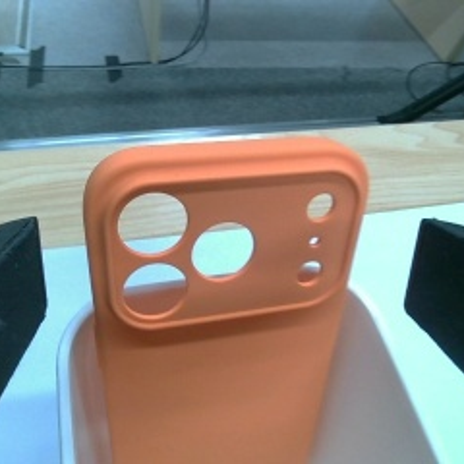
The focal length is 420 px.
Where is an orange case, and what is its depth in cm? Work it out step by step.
Location: (213, 366)
Edge pixels: (95, 306), (344, 298)
Size in pixels = √((344 - 95)² + (306 - 298)²) = 249 px
True size ≈ 7.4 cm
Depth = focal length × true size / size in pixels = 420 × 7.4 / 249 = 12.5 cm
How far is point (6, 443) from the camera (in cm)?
19.0
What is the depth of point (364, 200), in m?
0.109
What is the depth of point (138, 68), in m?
1.481
